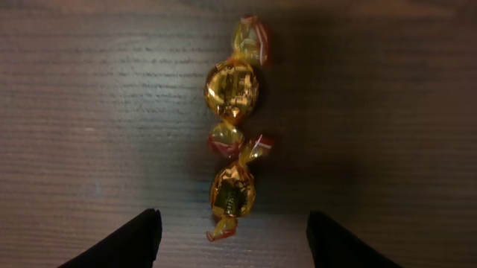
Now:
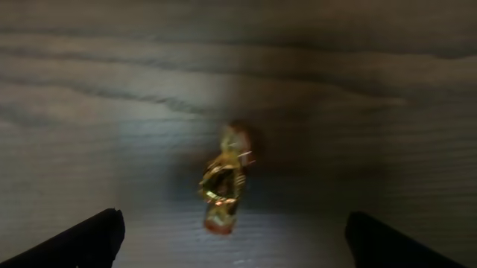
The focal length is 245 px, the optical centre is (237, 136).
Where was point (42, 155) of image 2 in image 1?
[13, 48]
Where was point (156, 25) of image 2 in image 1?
out of view
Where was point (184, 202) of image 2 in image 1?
[181, 119]
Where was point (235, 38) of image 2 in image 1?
out of view
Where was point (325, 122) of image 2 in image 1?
[354, 32]
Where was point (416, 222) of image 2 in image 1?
[439, 161]
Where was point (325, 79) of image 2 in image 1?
out of view
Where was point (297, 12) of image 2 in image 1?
out of view
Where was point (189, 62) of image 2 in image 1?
out of view
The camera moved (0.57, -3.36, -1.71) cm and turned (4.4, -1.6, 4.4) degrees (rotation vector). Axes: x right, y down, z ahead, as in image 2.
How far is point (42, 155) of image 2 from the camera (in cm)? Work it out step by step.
Same point in image 1: (13, 48)
Lens distortion: small
Corrected for the turn = (13, 48) rotated by (-4.4, 1.6, -4.4) degrees = (25, 87)
Shift in y = 87 - 155 = -68 px
Pixels from centre = 87 - 136 = -49 px
Depth = (focal length * move down - pixels from centre * move ahead) / shift = (245 * (-3.36) - (-49) * (-1.71)) / (-68) = (-823.2 - 83.79) / (-68) = -906.99 / (-68) = 13.3 cm
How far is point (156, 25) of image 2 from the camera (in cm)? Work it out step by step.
Same point in image 1: out of view, so can't triangulate
Depth: about 11.9 cm
